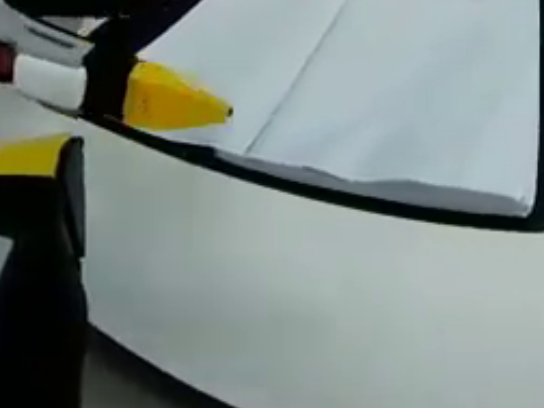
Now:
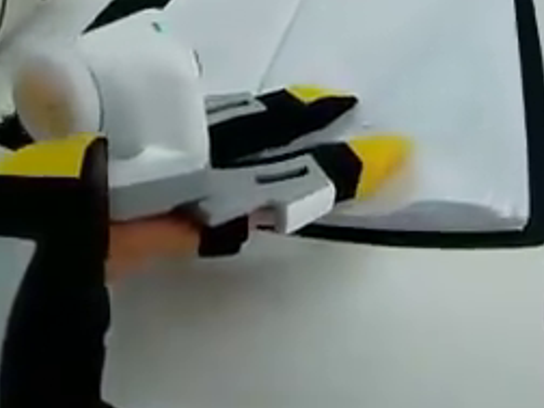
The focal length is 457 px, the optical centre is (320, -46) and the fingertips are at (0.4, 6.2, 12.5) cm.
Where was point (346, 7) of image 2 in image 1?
[385, 12]
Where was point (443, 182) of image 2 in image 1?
[459, 170]
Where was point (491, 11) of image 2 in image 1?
[517, 31]
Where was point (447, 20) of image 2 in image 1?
[478, 34]
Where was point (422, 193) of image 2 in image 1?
[438, 178]
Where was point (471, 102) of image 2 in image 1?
[492, 106]
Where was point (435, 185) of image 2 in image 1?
[451, 172]
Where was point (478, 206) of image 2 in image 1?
[488, 193]
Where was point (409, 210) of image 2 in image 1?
[424, 190]
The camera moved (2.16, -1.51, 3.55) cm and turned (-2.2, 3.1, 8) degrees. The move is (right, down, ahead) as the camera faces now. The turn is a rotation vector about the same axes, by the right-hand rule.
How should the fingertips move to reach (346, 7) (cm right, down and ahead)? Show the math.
Same point in image 1: (385, 12)
Lens distortion: small
Without the rotation = (385, 12) rotated by (2.2, -3.1, -8) degrees = (366, -14)
Shift in y = -14 - 7 = -21 px
Pixels from centre = -14 - (-46) = 32 px
Depth = (focal length * move down - pixels from centre * move ahead) / shift = (457 * (-1.51) - 32 * 3.55) / (-21) = (-690.07 - 113.6) / (-21) = -803.67 / (-21) = 38.3 cm
Right of the camera = (x - centre x) * depth / focal length = (346 - 320) * 38.3 / 457 = 2.2 cm
Down from the camera = (y - centre y) * depth / focal length = (7 - (-46)) * 38.3 / 457 = 4.4 cm
From the fingertips = (right, down, depth) - fingertips = (2.2, 4.4, 38.3) - (0.4, 6.2, 12.5) = (1.8, -1.8, 25.8) cm
Would the fingertips close on that exact spot? no
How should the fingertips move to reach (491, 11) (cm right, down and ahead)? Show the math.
Same point in image 1: (517, 31)
Lens distortion: significant, but it mostly cancels in the depth
Without the rotation = (517, 31) rotated by (2.2, -3.1, -8) degrees = (495, -14)
Shift in y = -14 - 11 = -25 px
Pixels from centre = -14 - (-46) = 32 px
Depth = (focal length * move down - pixels from centre * move ahead) / shift = (457 * (-1.51) - 32 * 3.55) / (-25) = (-690.07 - 113.6) / (-25) = -803.67 / (-25) = 32.1 cm
Right of the camera ~ 12.7 cm
Down from the camera ~ 4.3 cm
From the fingertips = (right, down, depth) - fingertips = (12.7, 4.3, 32.1) - (0.4, 6.2, 12.5) = (12.3, -1.9, 19.6) cm
Would the fingertips close on that exact spot? no
